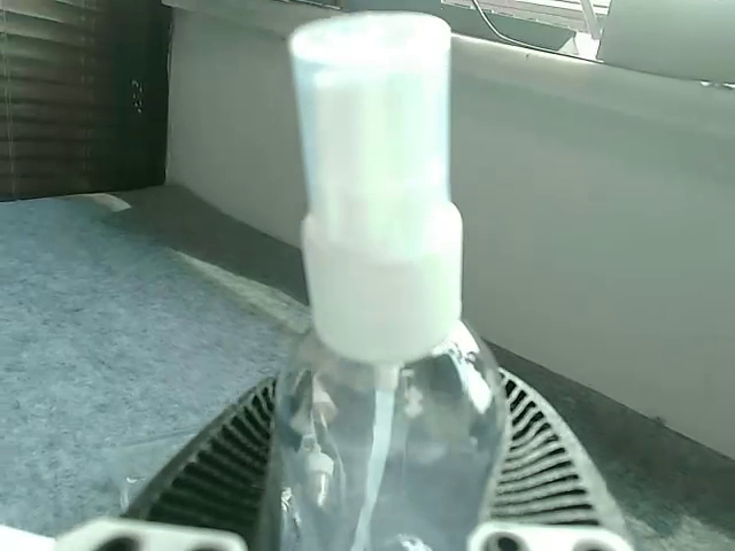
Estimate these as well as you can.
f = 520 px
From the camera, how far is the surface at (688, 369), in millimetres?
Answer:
427
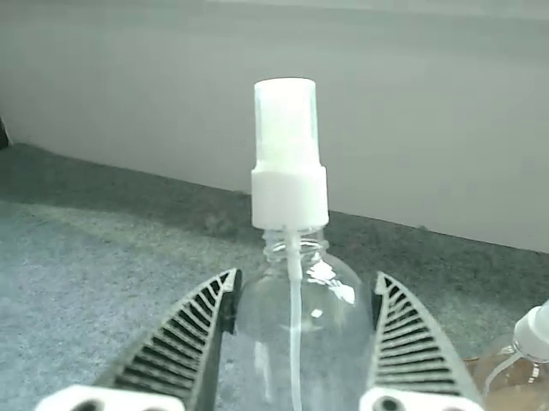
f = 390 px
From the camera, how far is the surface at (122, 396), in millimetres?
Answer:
70
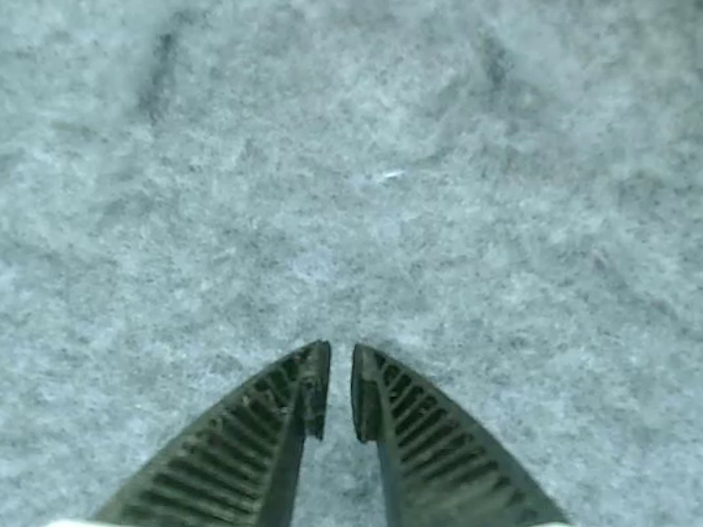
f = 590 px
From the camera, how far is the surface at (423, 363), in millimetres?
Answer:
135
